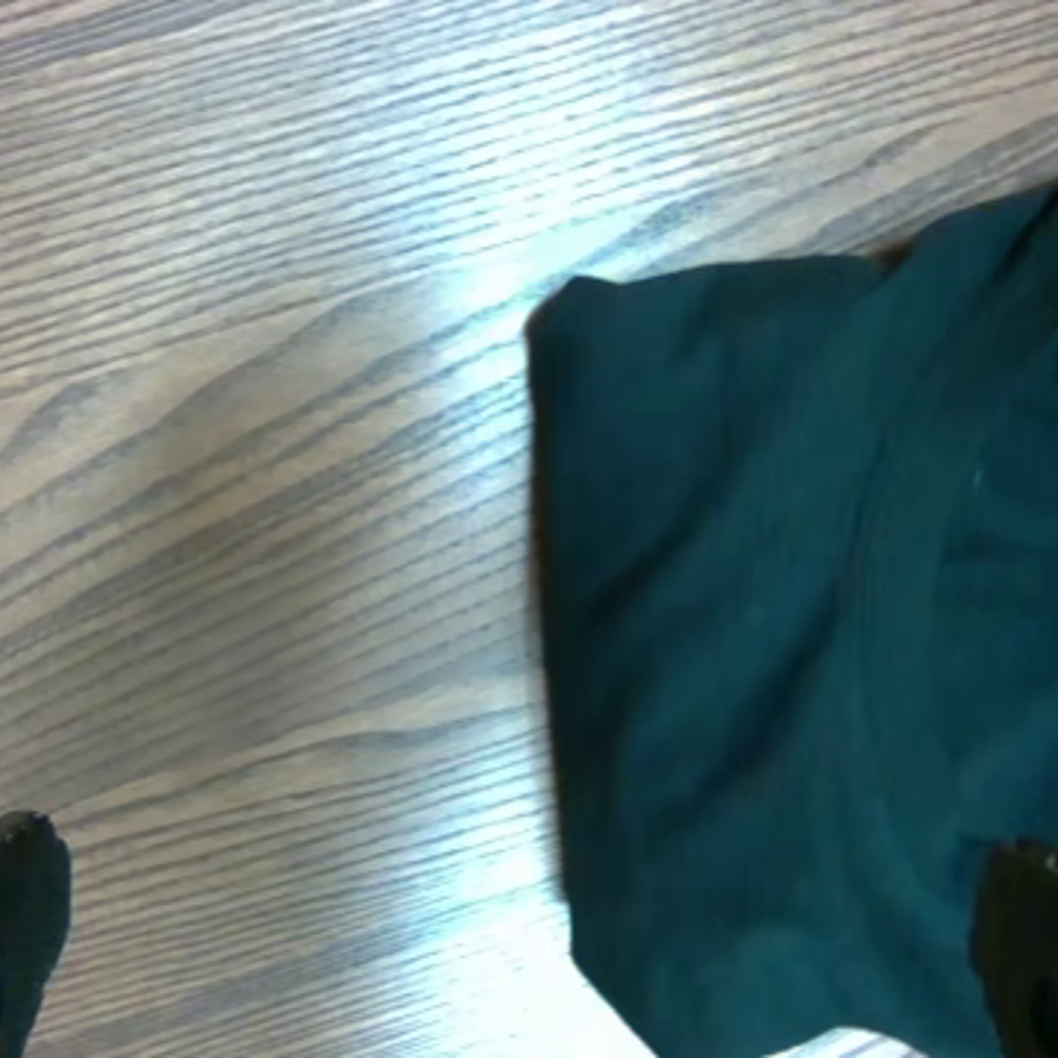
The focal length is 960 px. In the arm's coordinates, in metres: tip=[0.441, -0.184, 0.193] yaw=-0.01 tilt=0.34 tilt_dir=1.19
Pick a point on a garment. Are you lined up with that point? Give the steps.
Garment: pixel (886, 674)
Going straight down, the gripper lands at: (440, 550)
Offset right in the image ≈ 0.129 m
Offset up in the image ≈ -0.033 m
Image right, in the arm's axes = (cos(yaw), sin(yaw)) = (cos(-0.01), sin(-0.01)) = (1.000, -0.010)
Image up, in the arm's axes = (-sin(yaw), cos(yaw)) = (0.010, 1.000)
Move = offset right * image right + offset up * image up = 0.129 * (1.000, -0.010) + (-0.033) * (0.010, 1.000) = (0.129, -0.034) m
New position = tip + move = (0.441, -0.184) + (0.129, -0.034) = (0.570, -0.218) m
Length of the move = sqrt(0.129^2 + (-0.034)^2) = 0.133 m
Lined up (within 0.02 m)? 0.133 >= 0.02, so no
